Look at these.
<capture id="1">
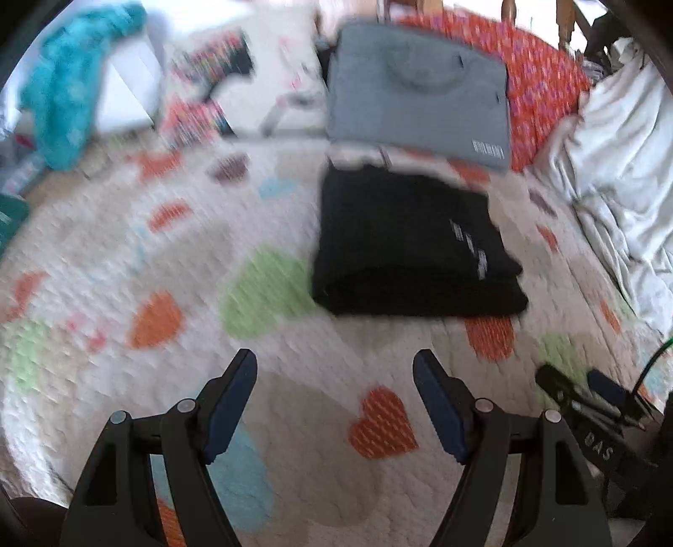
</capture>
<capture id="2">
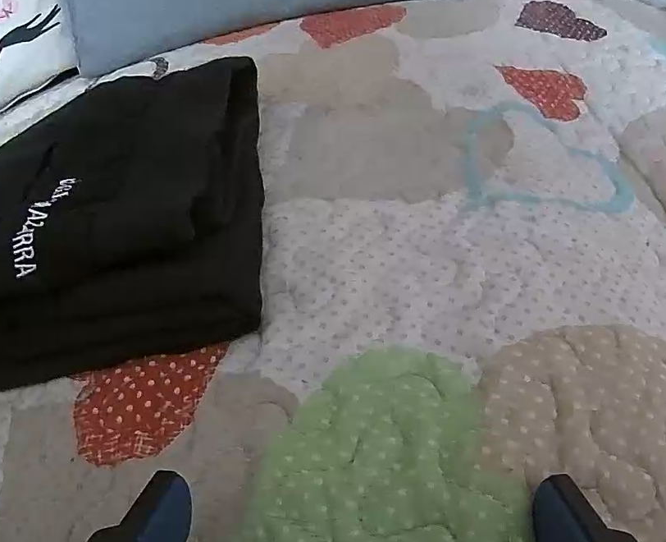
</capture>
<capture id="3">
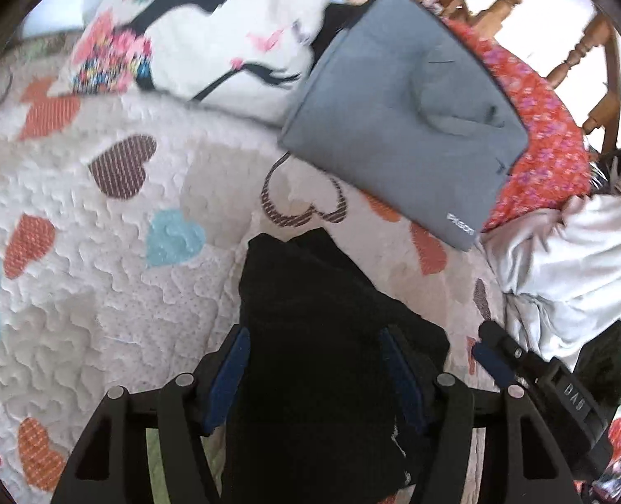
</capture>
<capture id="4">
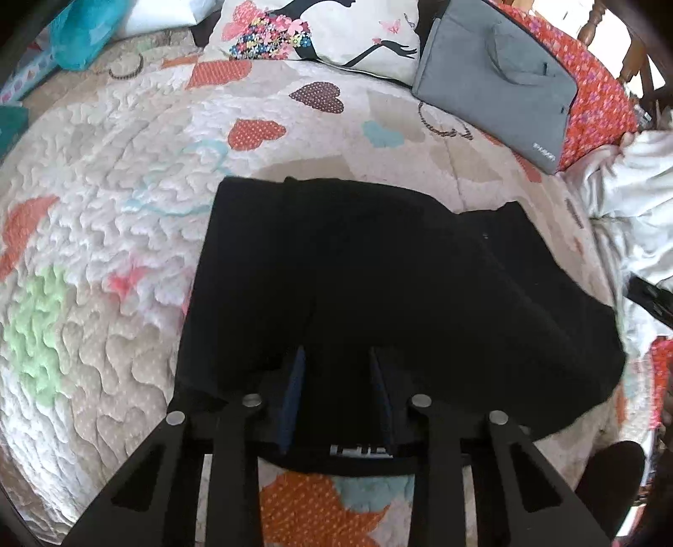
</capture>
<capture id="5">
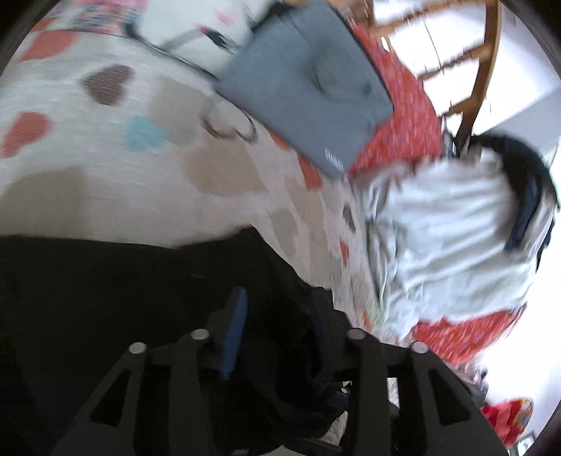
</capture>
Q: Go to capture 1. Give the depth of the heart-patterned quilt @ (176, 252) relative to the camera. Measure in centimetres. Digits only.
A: 22.8
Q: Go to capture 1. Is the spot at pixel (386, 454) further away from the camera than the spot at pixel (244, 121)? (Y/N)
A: N
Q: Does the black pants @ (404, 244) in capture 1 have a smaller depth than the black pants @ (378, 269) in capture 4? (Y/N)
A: N
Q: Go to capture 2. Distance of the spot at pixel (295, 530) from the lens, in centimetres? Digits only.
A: 11.3
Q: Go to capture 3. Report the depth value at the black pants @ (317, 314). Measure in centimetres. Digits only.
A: 17.0
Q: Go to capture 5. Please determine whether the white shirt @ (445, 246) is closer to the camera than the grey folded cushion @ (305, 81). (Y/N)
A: N
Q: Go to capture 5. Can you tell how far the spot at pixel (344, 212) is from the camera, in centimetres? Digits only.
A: 51.0
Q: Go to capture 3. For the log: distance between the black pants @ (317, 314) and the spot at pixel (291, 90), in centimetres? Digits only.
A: 25.4
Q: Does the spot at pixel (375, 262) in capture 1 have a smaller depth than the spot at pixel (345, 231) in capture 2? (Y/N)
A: Y
